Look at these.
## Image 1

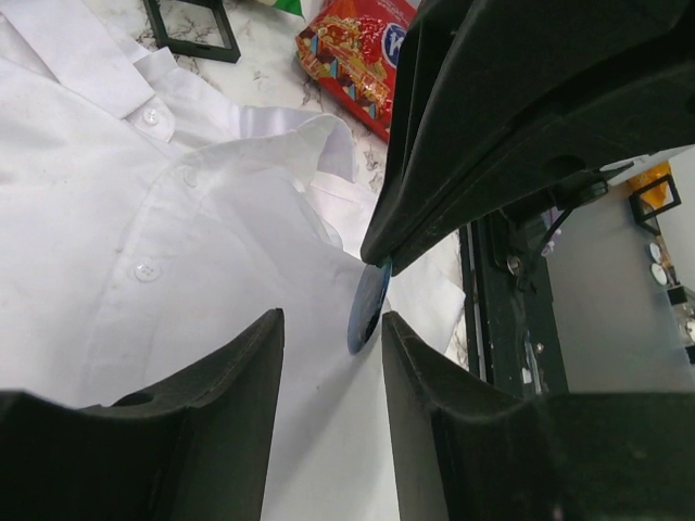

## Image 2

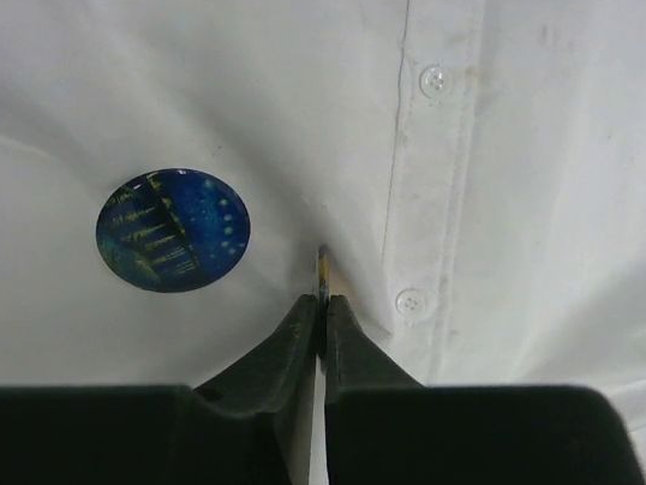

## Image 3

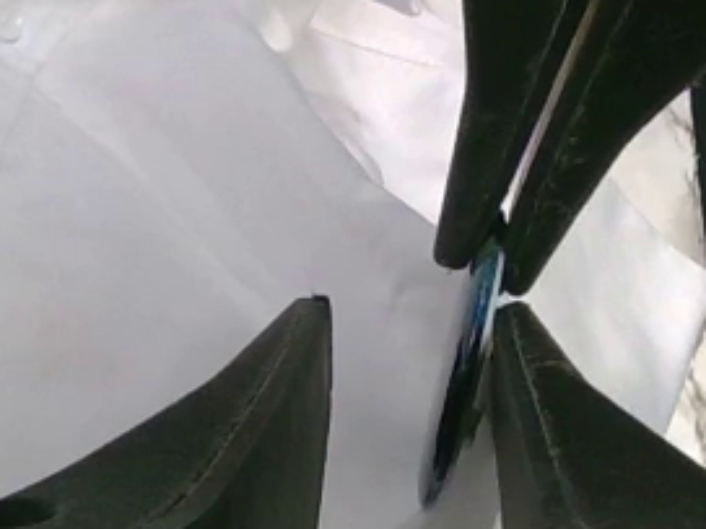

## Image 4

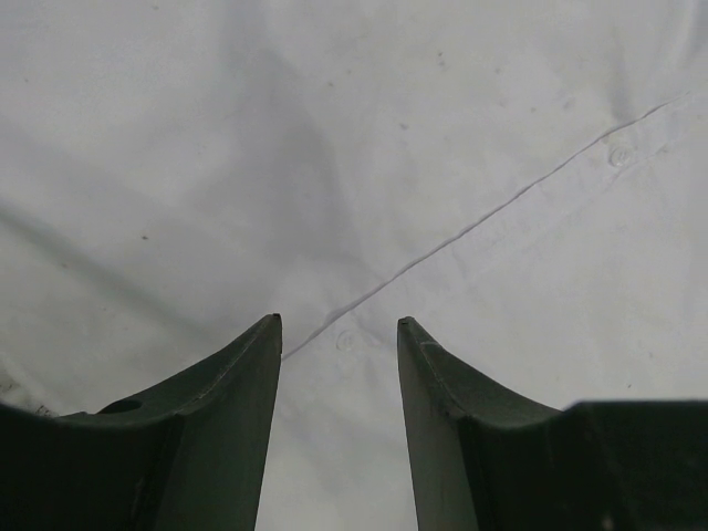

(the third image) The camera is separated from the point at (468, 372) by six inches.
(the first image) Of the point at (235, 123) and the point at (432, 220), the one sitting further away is the point at (235, 123).
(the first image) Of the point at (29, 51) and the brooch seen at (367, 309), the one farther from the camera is the point at (29, 51).
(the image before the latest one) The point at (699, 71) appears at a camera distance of four inches.
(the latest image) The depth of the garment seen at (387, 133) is eight inches.
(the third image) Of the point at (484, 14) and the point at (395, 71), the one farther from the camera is the point at (395, 71).
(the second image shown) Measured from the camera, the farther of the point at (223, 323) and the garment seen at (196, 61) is the point at (223, 323).
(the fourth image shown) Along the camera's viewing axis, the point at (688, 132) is ten inches out.
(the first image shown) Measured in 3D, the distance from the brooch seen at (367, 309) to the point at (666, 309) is thirty-two inches.
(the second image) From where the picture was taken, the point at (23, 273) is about six inches away.
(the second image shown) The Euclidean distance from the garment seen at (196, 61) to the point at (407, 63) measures three inches.
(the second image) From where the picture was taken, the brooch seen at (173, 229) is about six inches away.
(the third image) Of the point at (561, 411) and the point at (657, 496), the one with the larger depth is the point at (561, 411).
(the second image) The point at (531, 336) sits eight inches from the camera.
